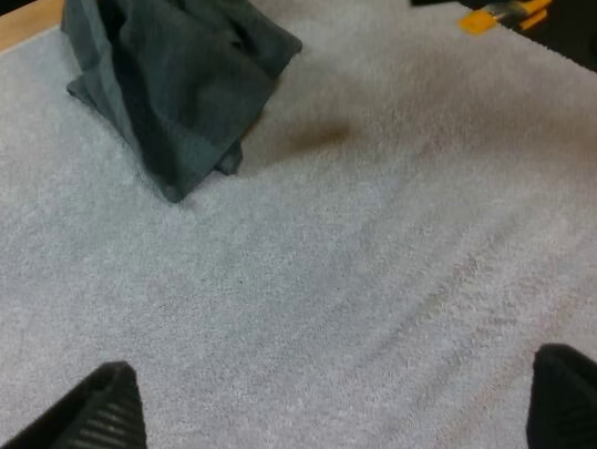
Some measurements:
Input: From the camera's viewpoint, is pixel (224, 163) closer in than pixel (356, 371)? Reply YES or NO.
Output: NO.
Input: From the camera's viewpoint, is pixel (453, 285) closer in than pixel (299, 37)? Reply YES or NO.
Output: YES.
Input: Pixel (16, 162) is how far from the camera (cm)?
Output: 51.9 cm.
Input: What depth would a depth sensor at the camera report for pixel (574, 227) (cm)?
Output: 50.9 cm.
